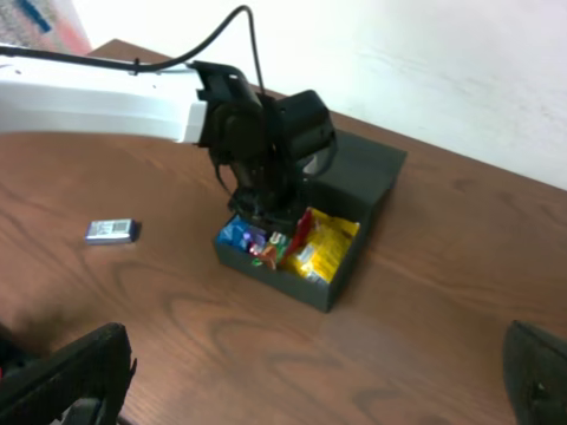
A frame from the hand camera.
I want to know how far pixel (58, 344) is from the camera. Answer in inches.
23.2 in
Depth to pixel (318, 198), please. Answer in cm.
68.5 cm
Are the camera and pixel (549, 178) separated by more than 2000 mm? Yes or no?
no
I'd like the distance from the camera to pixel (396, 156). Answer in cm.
78.2 cm
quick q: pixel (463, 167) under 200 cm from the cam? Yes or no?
yes
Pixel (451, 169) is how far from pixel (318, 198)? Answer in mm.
320 mm
